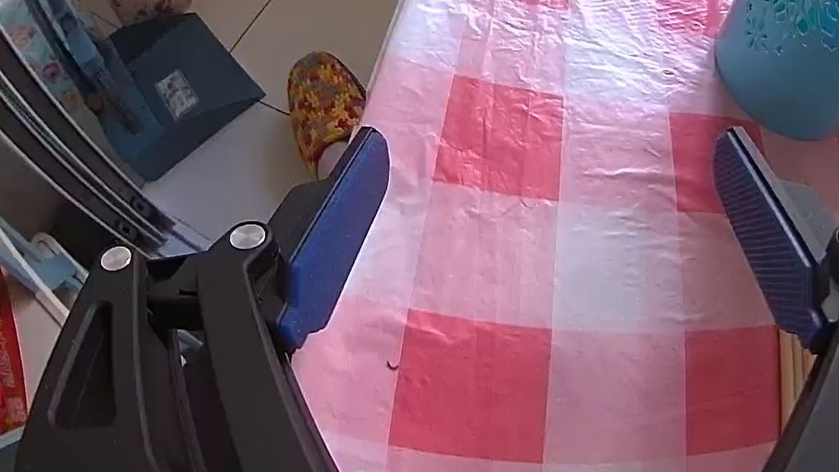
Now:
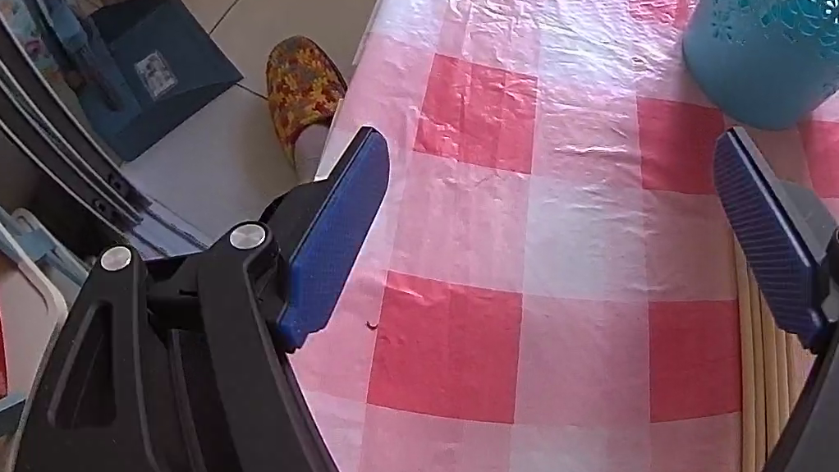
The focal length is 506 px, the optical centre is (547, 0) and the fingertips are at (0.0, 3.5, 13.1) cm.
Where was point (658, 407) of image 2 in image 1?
[694, 439]
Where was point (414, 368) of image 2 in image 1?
[440, 408]
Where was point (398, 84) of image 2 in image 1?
[416, 109]
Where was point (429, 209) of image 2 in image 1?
[452, 242]
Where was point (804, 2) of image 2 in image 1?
out of view
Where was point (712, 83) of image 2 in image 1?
[748, 95]
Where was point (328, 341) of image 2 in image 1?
[348, 381]
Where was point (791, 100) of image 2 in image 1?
[831, 110]
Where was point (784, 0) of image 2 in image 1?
[822, 6]
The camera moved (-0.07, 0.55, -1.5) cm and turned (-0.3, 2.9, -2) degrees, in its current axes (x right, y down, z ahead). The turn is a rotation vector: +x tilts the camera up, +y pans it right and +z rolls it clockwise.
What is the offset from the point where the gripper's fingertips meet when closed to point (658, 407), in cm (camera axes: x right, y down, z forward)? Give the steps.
In image 1: (694, 439)
Lens distortion: too large to triangulate
Estimated depth ≈ 14.9 cm
Right of the camera ≈ 4.4 cm
Down from the camera ≈ 16.2 cm
From the fingertips = (right, down, depth) - fingertips = (4.4, 16.2, 14.9) - (0.0, 3.5, 13.1) = (4.4, 12.7, 1.8) cm
Between the fingers? no
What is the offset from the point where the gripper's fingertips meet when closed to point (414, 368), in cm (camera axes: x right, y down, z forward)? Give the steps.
In image 1: (440, 408)
Lens distortion: too large to triangulate
Estimated depth ≈ 14.3 cm
Right of the camera ≈ -4.8 cm
Down from the camera ≈ 13.3 cm
From the fingertips = (right, down, depth) - fingertips = (-4.8, 13.3, 14.3) - (0.0, 3.5, 13.1) = (-4.8, 9.8, 1.2) cm
Between the fingers? no
